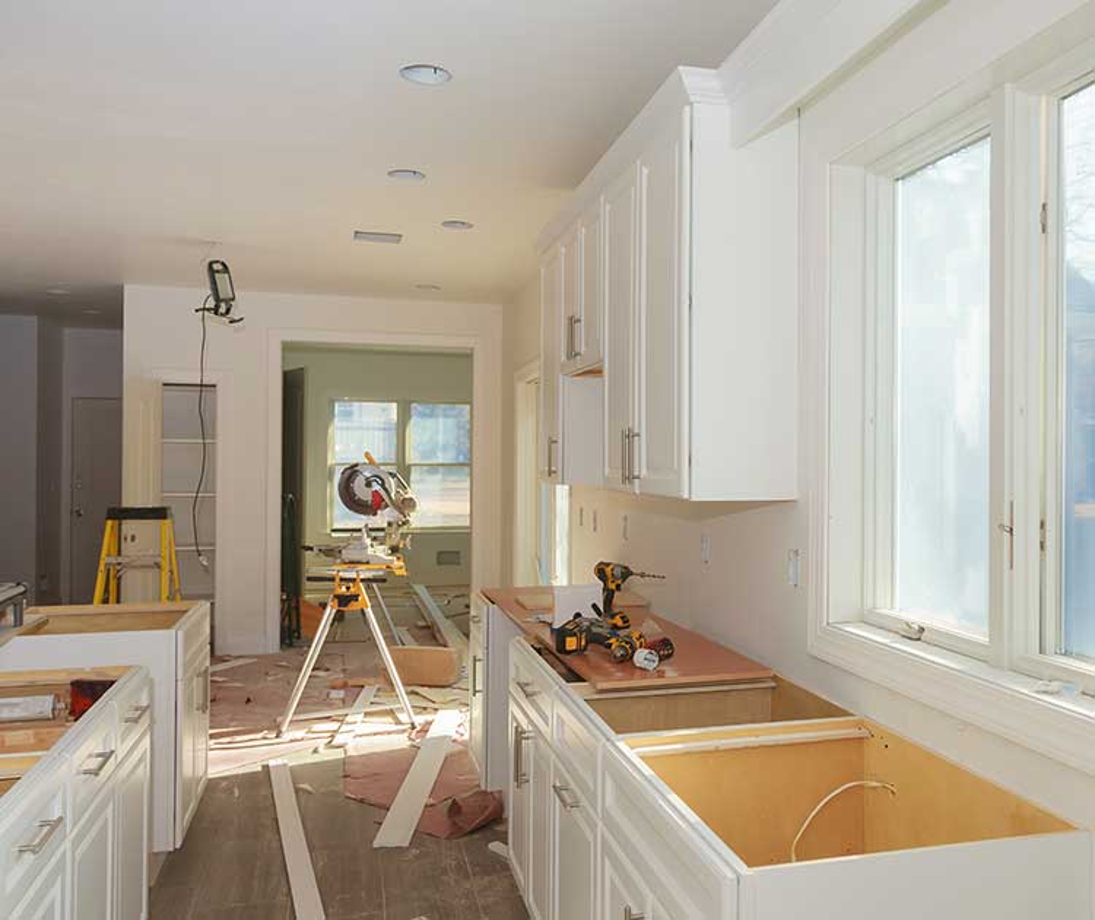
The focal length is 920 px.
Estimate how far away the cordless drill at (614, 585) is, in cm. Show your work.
Opposite edges: (612, 627), (664, 576)
Real size ≈ 25.2 cm
Size in the image = sqrt((664 - 612)^2 + (627 - 576)^2) = 73 px
Depth = focal length * real size / size in the image = 920 * 25.2 / 73 = 317.6 cm
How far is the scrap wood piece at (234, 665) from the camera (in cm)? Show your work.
Opposite edges: (210, 673), (257, 658)
Real size ≈ 33.0 cm
Size in the image = sqrt((257 - 210)^2 + (673 - 658)^2) = 49 px
Depth = focal length * real size / size in the image = 920 * 33.0 / 49 = 619.6 cm
